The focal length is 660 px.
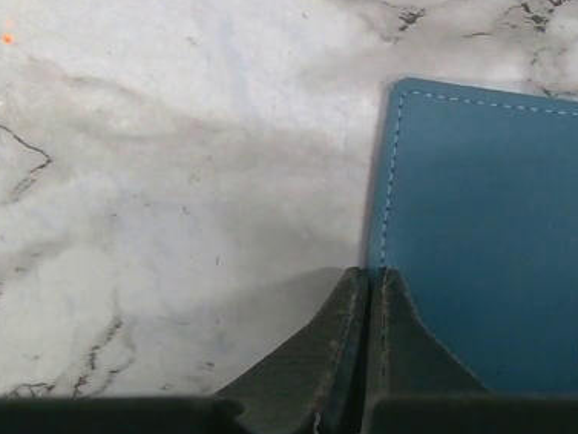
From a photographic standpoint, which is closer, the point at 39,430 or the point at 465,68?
the point at 39,430

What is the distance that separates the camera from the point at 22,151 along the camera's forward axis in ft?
0.46

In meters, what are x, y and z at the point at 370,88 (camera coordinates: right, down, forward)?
(0.019, -0.030, 0.152)

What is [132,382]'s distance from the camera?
0.481 ft

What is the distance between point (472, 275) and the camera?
0.507 ft

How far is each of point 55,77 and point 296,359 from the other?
82 mm

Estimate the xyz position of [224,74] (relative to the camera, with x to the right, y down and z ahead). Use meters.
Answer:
(-0.013, -0.031, 0.146)

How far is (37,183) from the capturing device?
5.55 inches

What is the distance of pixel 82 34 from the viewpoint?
141 mm

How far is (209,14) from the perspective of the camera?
0.474ft

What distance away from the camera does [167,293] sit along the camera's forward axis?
147 millimetres

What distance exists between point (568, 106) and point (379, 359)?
95 mm

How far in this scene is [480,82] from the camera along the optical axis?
15.6 centimetres

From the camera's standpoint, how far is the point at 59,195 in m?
0.14

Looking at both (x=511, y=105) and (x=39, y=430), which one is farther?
(x=511, y=105)

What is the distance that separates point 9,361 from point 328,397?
0.09m

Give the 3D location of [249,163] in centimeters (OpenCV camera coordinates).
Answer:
(-0.8, -1.2, 14.8)

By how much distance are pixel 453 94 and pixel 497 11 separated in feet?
0.08

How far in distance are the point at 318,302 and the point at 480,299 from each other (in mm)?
39
